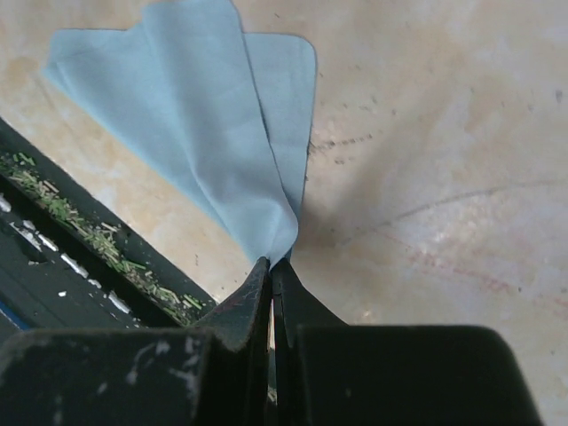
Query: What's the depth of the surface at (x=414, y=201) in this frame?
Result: 13.9 cm, roughly.
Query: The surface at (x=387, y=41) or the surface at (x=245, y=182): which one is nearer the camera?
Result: The surface at (x=387, y=41) is in front.
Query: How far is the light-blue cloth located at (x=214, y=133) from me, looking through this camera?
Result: 15.2 cm, roughly.
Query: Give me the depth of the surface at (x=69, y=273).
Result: I'd say 19.8 cm.
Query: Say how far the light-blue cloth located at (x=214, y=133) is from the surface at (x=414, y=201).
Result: That's roughly 8.9 cm.
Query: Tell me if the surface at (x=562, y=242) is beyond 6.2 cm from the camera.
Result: Yep
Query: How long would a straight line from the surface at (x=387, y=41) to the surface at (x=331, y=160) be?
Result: It's about 4.9 cm.
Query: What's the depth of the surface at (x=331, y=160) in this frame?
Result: 14.5 cm or so.
